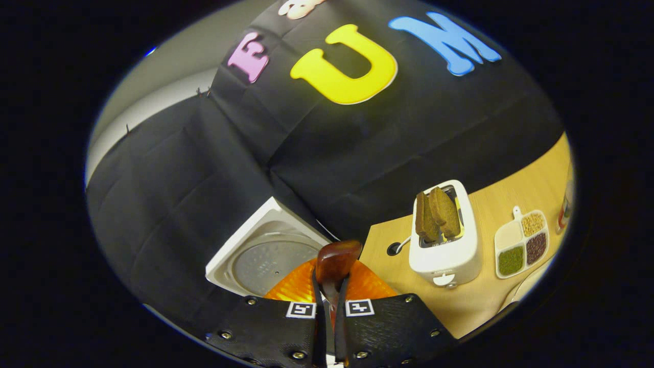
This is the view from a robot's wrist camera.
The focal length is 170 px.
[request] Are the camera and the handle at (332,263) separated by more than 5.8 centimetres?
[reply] yes
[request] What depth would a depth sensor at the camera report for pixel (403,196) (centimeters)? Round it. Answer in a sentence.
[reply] Pixel (403,196) sits about 56 centimetres away.
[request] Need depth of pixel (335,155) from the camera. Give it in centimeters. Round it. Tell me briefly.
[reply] Looks like 59 centimetres.
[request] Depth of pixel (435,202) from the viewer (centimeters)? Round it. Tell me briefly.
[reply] Looks like 23 centimetres.
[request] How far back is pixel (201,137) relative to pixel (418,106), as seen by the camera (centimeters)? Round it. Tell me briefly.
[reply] About 31 centimetres further away.
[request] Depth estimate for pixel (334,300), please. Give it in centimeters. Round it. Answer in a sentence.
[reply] It's about 10 centimetres away.
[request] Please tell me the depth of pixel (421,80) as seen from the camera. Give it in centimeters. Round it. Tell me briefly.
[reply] 31 centimetres, roughly.
